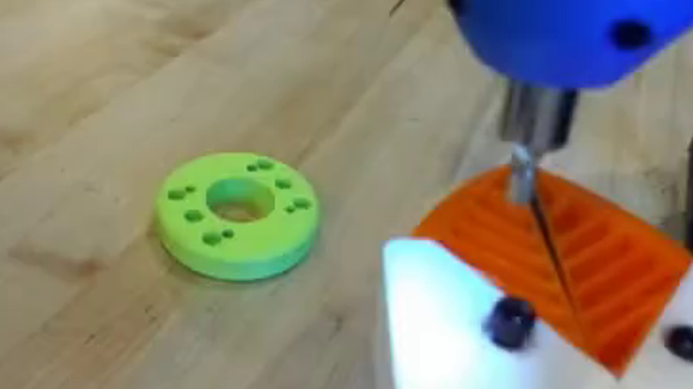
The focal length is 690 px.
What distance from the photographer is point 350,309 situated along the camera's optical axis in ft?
1.196

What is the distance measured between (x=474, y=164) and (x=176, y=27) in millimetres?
263

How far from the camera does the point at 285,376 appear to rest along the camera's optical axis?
328 millimetres

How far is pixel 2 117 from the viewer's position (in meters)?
0.435

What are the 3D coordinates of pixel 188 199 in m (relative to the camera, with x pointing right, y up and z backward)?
(-0.086, -0.002, -0.378)

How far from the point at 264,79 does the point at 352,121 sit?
77 mm

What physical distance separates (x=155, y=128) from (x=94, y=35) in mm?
128

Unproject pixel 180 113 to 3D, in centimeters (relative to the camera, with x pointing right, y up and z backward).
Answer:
(-11.2, 5.5, -46.9)

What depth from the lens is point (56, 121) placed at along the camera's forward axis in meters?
0.442

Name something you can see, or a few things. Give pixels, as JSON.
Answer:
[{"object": "screw", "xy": [512, 321]}]

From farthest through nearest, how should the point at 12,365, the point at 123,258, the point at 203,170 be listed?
the point at 203,170 → the point at 123,258 → the point at 12,365

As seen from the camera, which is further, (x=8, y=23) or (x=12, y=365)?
(x=8, y=23)

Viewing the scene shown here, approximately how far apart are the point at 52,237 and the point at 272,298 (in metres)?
0.121

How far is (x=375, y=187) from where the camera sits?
44.3 centimetres

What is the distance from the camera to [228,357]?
0.330 meters

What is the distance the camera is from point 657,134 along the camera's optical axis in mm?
554

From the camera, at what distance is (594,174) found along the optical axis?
49.4 cm

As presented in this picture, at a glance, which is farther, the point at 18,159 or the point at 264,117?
the point at 264,117
